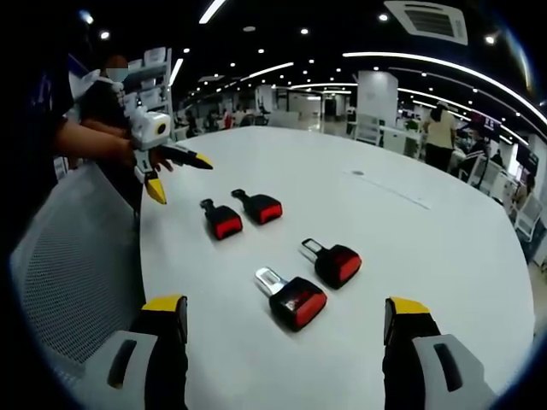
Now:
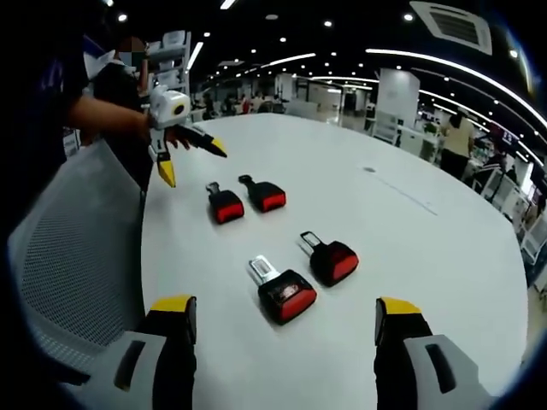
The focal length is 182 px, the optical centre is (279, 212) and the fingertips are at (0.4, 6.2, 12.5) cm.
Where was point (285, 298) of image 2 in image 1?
[298, 305]
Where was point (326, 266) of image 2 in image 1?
[332, 269]
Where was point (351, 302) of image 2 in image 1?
[359, 302]
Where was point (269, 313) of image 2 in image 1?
[283, 321]
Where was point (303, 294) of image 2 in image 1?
[315, 299]
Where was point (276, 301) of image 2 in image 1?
[289, 309]
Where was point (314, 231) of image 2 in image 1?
[315, 237]
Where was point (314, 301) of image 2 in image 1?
[324, 305]
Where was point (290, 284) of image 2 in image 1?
[301, 291]
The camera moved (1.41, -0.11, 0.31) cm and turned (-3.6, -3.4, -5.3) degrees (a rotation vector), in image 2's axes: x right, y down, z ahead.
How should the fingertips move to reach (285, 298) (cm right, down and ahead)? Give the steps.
In image 1: (298, 305)
Lens distortion: small
With the camera's turn undone = (298, 305) rotated by (3.6, 3.4, 5.3) degrees = (300, 293)
Disparity in x = 300 − 285 = 15 px
Pixels from centre = 300 − 279 = 21 px
Depth = (focal length × move right − pixels from centre × move ahead) / disparity = (182 × 1.41 − 21 × 0.31) / 15 = (256.62 − 6.51) / 15 = 250.11 / 15 = 16.7 cm
Right of the camera ≈ 0.6 cm
Down from the camera ≈ 8.6 cm
Offset = (right, down, depth) − fingertips = (0.6, 8.6, 16.7) − (0.4, 6.2, 12.5) = (0.2, 2.4, 4.2) cm
Between the fingers? no
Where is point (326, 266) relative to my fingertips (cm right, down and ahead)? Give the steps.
In image 1: (332, 269)
Lens distortion: small
With the camera's turn undone = (332, 269) rotated by (3.6, 3.4, 5.3) degrees = (338, 263)
Disparity in x = 338 − 326 = 12 px
Pixels from centre = 338 − 279 = 59 px
Depth = (focal length × move right − pixels from centre × move ahead) / disparity = (182 × 1.41 − 59 × 0.31) / 12 = (256.62 − 18.29) / 12 = 238.33 / 12 = 19.9 cm
Right of the camera ≈ 5.5 cm
Down from the camera ≈ 6.2 cm
Offset = (right, down, depth) − fingertips = (5.5, 6.2, 19.9) − (0.4, 6.2, 12.5) = (5.1, 0.0, 7.4) cm
Between the fingers? no
